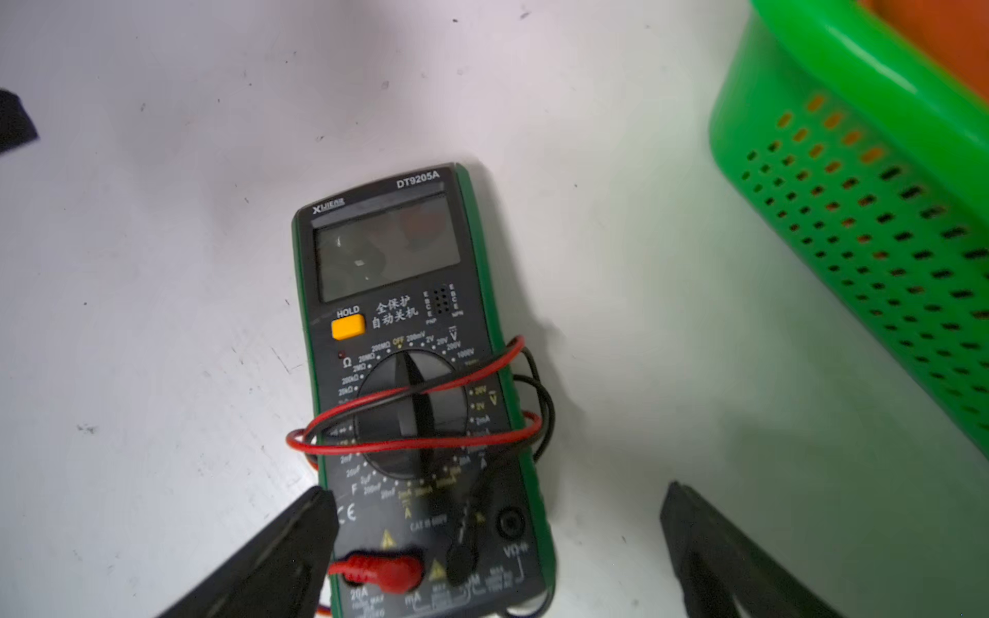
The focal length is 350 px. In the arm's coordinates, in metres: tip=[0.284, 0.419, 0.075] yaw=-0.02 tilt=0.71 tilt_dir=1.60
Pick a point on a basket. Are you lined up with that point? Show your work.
Basket: pixel (850, 136)
Going straight down, the gripper lands at: (501, 479)
Gap right in the image ~ 0.109 m
Gap up in the image ~ 0.101 m
Image right, in the arm's axes = (cos(yaw), sin(yaw)) = (cos(-0.02), sin(-0.02)) = (1.000, -0.020)
Image up, in the arm's axes = (-sin(yaw), cos(yaw)) = (0.020, 1.000)
Move = gap right * image right + gap up * image up = 0.109 * (1.000, -0.020) + 0.101 * (0.020, 1.000) = (0.111, 0.099) m
New position = tip + move = (0.284, 0.419) + (0.111, 0.099) = (0.395, 0.518) m
Length of the move = sqrt(0.111**2 + 0.099**2) = 0.149 m
Lined up (within 0.02 m)? 0.149 >= 0.02, so no
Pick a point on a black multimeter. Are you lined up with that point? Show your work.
Black multimeter: pixel (396, 297)
Going straight down, the gripper lands at: (501, 479)
Gap right in the image ~ -0.044 m
Gap up in the image ~ 0.064 m
Image right, in the arm's axes = (cos(yaw), sin(yaw)) = (cos(-0.02), sin(-0.02)) = (1.000, -0.020)
Image up, in the arm's axes = (-sin(yaw), cos(yaw)) = (0.020, 1.000)
Move = gap right * image right + gap up * image up = -0.044 * (1.000, -0.020) + 0.064 * (0.020, 1.000) = (-0.043, 0.065) m
New position = tip + move = (0.284, 0.419) + (-0.043, 0.065) = (0.241, 0.484) m
Length of the move = sqrt((-0.043)**2 + 0.065**2) = 0.078 m
Lined up (within 0.02 m)? 0.078 >= 0.02, so no
